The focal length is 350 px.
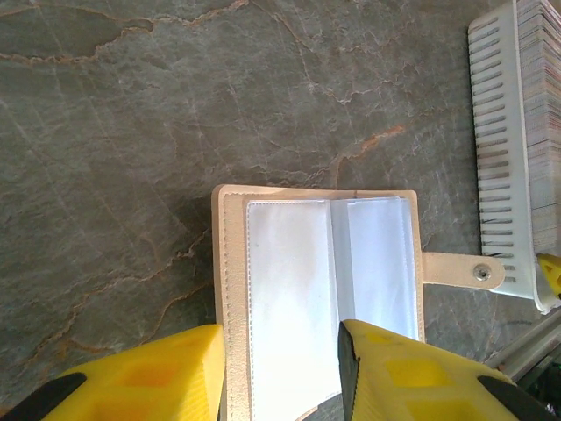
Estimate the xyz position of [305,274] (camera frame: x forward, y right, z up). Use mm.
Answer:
(153, 13, -28)

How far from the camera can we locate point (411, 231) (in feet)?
0.711

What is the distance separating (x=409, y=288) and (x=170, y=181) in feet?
0.524

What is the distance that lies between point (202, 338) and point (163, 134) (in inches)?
3.17

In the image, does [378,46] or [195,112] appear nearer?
[195,112]

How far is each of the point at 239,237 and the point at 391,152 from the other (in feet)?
0.465

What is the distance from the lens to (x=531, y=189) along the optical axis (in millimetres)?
271

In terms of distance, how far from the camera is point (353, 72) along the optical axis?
205mm

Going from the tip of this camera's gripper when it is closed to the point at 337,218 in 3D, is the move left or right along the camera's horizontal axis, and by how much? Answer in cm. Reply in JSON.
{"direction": "right", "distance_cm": 3.0}

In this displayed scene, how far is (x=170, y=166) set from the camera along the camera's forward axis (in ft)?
0.427

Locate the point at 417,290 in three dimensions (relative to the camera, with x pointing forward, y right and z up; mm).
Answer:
(220, 91, -51)

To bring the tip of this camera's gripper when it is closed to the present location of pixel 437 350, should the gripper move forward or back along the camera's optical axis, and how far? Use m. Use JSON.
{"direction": "back", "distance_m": 0.022}

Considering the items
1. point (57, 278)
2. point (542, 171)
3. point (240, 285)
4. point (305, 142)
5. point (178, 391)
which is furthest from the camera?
point (542, 171)

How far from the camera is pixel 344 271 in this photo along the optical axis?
17.3cm

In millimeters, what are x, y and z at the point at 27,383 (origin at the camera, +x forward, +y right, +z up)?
(99, -72, -50)

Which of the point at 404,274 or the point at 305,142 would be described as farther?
the point at 404,274

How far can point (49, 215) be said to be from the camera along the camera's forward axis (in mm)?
105

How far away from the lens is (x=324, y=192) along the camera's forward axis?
0.170 metres

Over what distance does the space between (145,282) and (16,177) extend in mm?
51

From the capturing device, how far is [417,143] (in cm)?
24.7

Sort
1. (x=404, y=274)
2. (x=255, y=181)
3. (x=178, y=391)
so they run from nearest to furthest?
(x=178, y=391) < (x=255, y=181) < (x=404, y=274)

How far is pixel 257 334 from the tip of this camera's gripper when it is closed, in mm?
44

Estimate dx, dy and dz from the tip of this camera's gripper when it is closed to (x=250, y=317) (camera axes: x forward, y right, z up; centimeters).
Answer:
(3.8, -1.1, -0.6)

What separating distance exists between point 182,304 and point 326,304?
0.068 meters

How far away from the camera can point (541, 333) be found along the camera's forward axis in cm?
39.5

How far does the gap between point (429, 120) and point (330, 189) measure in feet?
0.450
